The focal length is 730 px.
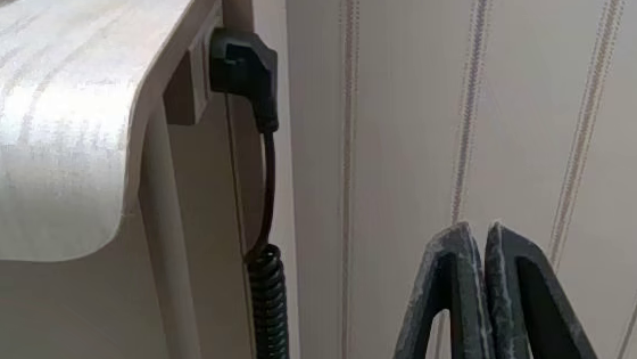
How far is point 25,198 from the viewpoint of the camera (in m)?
0.328

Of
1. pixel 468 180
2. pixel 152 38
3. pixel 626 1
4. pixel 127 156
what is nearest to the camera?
pixel 127 156

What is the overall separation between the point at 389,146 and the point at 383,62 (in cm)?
11.0

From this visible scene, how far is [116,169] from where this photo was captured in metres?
0.321

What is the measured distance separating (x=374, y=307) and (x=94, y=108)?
76.0 cm

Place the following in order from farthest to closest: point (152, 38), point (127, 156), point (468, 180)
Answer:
point (468, 180) > point (152, 38) > point (127, 156)

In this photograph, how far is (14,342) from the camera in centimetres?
99.1

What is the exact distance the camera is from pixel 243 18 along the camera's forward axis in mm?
483

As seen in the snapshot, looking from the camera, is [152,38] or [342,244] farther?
[342,244]

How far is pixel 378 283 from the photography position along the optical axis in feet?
3.347

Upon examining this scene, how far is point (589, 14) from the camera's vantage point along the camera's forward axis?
29.98 inches

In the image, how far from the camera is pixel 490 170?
89.0cm

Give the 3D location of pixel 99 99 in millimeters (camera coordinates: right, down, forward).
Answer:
(-95, -34, 345)

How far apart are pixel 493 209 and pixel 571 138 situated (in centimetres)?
13.5

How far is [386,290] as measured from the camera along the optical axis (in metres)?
1.026

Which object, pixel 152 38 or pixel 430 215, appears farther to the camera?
pixel 430 215

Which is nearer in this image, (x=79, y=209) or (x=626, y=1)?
(x=79, y=209)

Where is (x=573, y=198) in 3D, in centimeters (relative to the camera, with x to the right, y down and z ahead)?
(32.3, 2.3, 90.0)

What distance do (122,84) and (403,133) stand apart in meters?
0.553

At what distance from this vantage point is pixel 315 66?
32.90 inches

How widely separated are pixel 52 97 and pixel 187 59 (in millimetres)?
97

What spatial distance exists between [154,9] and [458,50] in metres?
0.466

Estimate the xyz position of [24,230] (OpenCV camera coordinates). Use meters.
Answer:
(-0.127, 0.024, 0.340)
